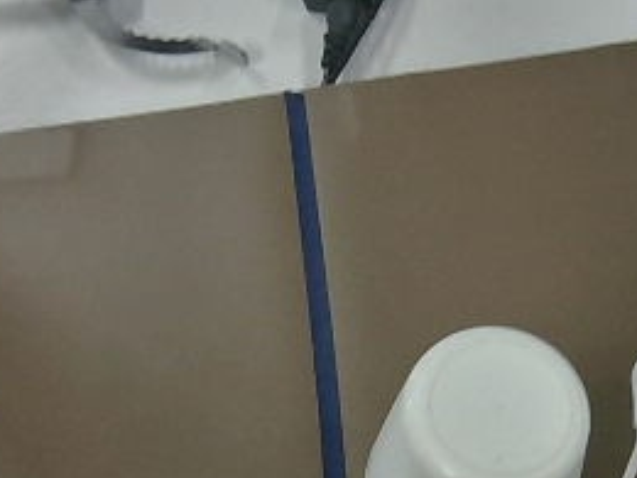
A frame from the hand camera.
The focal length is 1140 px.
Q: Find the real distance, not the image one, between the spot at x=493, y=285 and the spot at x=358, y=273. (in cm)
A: Roughly 6.4cm.
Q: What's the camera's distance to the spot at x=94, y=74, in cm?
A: Roughly 72.0cm.
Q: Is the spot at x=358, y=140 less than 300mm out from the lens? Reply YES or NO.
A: NO.
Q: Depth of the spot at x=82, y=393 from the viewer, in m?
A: Roughly 0.539m.
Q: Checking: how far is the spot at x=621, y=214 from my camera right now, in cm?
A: Roughly 52.8cm.
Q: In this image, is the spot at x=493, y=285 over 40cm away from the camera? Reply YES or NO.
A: YES.
